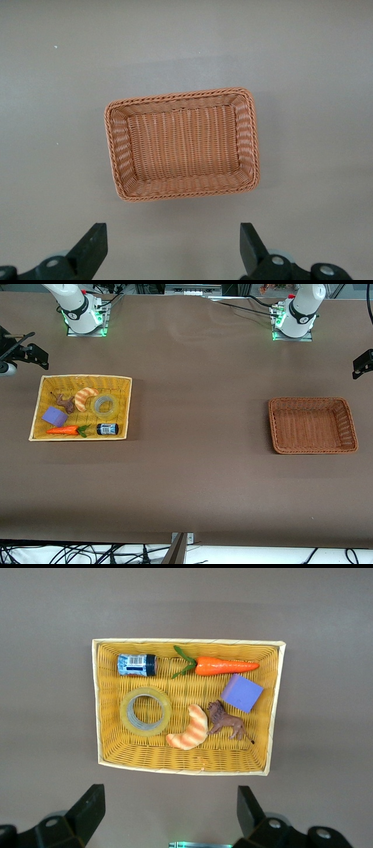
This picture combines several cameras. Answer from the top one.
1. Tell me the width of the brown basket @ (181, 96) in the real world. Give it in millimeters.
334 mm
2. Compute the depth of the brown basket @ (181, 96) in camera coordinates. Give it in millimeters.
502 mm
